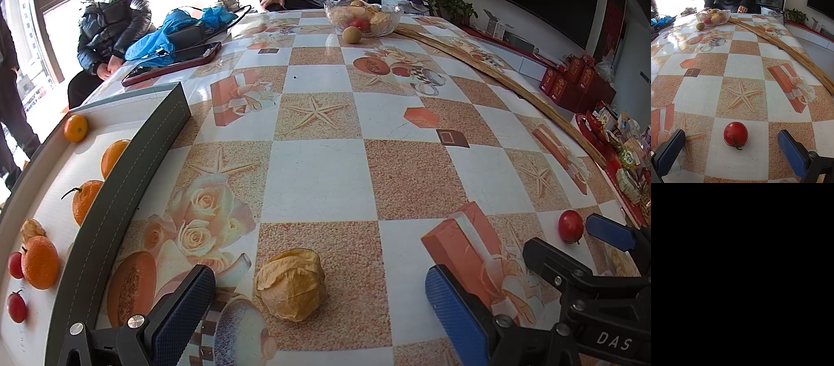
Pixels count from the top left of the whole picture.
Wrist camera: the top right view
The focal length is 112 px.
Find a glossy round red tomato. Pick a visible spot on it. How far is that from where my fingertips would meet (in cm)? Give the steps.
Where the fingertips would meet: at (732, 129), depth ≈ 12.9 cm
Glossy round red tomato: at (735, 133), depth ≈ 9.7 cm
Ahead = object depth - fingertip depth = 9.7 - 12.9 = -3.2 cm
Right of the fingertips ≈ 0.3 cm
Down from the fingertips ≈ -0.5 cm
Straight-line distance = √(ahead² + right² + down²) = √((-3.2)² + 0.3² + (-0.5)²) = 3.3 cm
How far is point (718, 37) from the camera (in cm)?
25.1
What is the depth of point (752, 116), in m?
0.13
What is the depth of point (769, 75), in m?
0.17
